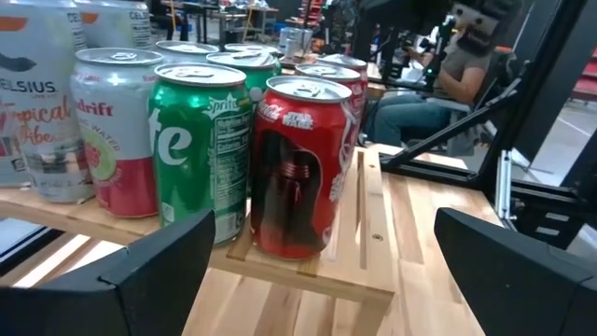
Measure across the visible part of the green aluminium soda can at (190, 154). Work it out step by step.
Actual span ≈ 5.8 cm
Endpoints: (153, 154), (248, 154)
Span in the image = 248 − 153 = 95 px
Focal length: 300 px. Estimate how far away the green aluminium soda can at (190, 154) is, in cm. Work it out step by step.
Distance = focal length × actual span ÷ span in the image = 300 × 5.8 ÷ 95 = 18.3 cm
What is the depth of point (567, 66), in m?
2.816
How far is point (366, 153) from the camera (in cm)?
42.3
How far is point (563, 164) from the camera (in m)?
3.189
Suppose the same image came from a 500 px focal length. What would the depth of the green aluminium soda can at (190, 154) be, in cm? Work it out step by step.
Distance = focal length × actual span ÷ span in the image = 500 × 5.8 ÷ 95 = 30.5 cm
